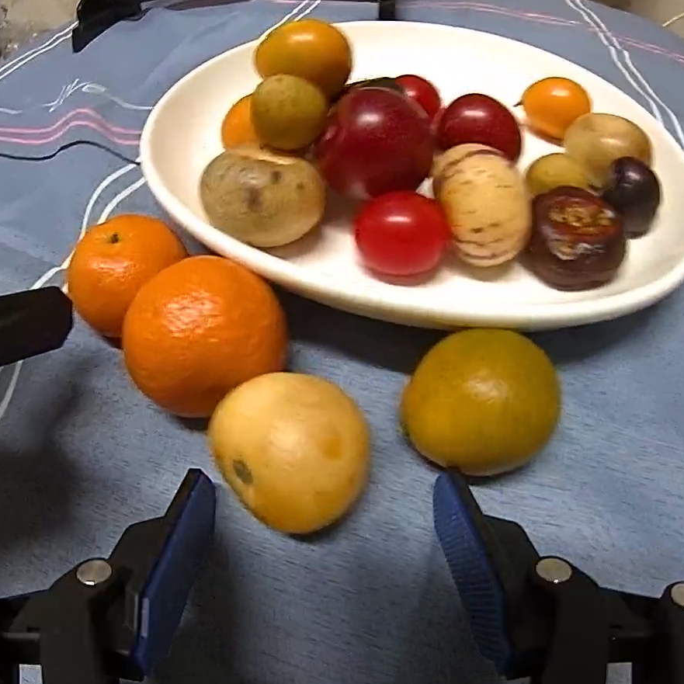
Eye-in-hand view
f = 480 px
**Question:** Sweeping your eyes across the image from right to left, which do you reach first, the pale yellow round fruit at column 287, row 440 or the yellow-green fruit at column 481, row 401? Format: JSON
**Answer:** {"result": "the yellow-green fruit"}

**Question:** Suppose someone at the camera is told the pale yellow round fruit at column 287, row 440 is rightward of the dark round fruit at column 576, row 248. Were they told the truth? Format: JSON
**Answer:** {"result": "no"}

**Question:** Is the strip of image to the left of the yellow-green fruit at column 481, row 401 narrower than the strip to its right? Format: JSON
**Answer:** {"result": "no"}

